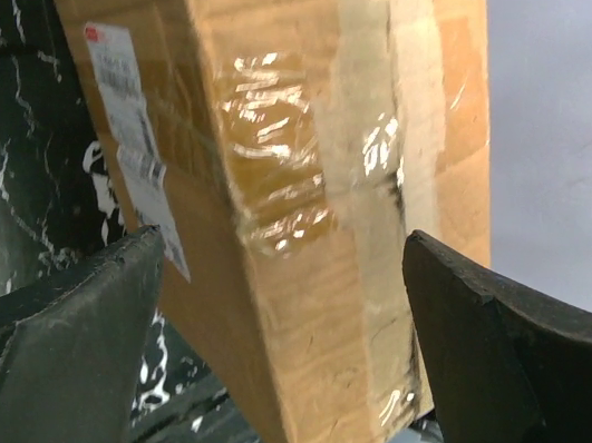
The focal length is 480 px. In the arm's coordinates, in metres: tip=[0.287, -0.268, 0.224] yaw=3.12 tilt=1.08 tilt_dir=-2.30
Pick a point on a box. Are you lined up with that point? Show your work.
Box: pixel (275, 29)
Where the gripper would land if lowered straight down: (249, 233)
Gap right in the image: about 0.002 m
Gap up in the image: about 0.064 m
Image right, in the arm's axes = (cos(yaw), sin(yaw)) = (cos(3.12), sin(3.12)) = (-1.000, 0.022)
Image up, in the arm's axes = (-sin(yaw), cos(yaw)) = (-0.022, -1.000)
Move = gap right * image right + gap up * image up = 0.002 * (-1.000, 0.022) + 0.064 * (-0.022, -1.000) = (-0.003, -0.064) m
Target = tip + move = (0.287, -0.268) + (-0.003, -0.064) = (0.284, -0.332) m
Length of the move = sqrt((-0.003)^2 + (-0.064)^2) = 0.064 m
Lined up (within 0.02 m)? 0.064 >= 0.02, so no
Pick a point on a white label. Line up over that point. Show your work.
White label: pixel (108, 39)
Where the gripper would land if lowered straight down: (249, 233)
Gap right in the image: about 0.003 m
Gap up in the image: about 0.071 m
Image right, in the arm's axes = (cos(yaw), sin(yaw)) = (cos(3.12), sin(3.12)) = (-1.000, 0.022)
Image up, in the arm's axes = (-sin(yaw), cos(yaw)) = (-0.022, -1.000)
Move = gap right * image right + gap up * image up = 0.003 * (-1.000, 0.022) + 0.071 * (-0.022, -1.000) = (-0.005, -0.071) m
Target = tip + move = (0.287, -0.268) + (-0.005, -0.071) = (0.282, -0.339) m
Length of the move = sqrt((-0.005)^2 + (-0.071)^2) = 0.071 m
Already lined up (within 0.02 m)? 0.071 >= 0.02, so no
